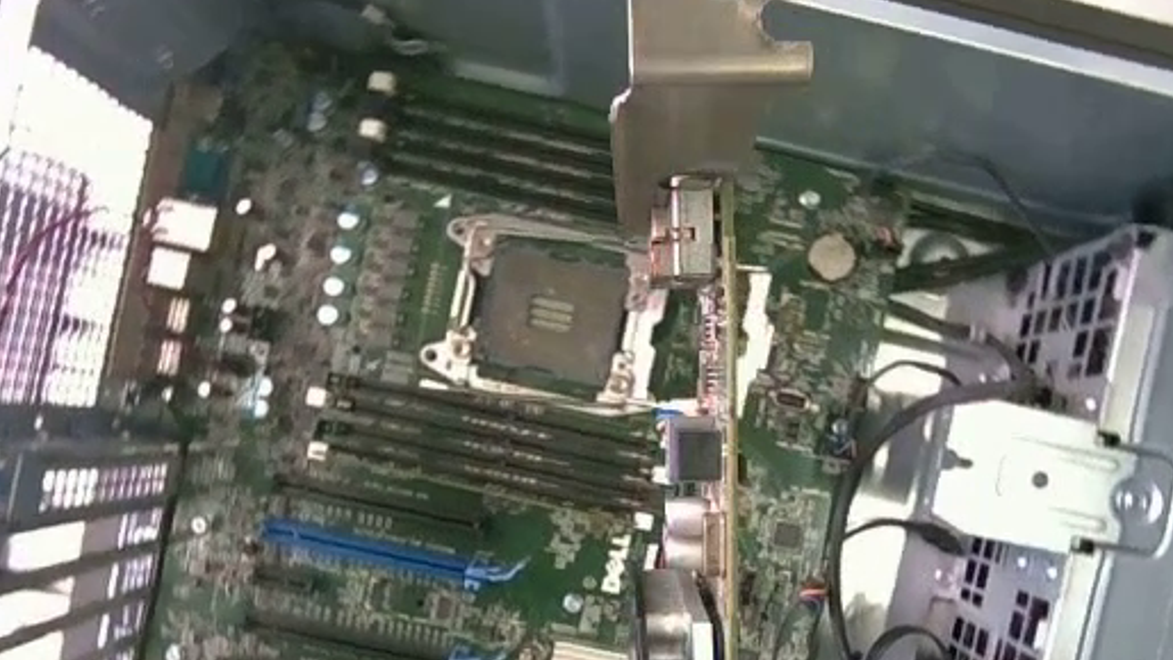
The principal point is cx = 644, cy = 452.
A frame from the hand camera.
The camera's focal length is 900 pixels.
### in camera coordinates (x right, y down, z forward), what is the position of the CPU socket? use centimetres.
-3.7, -6.3, 38.9

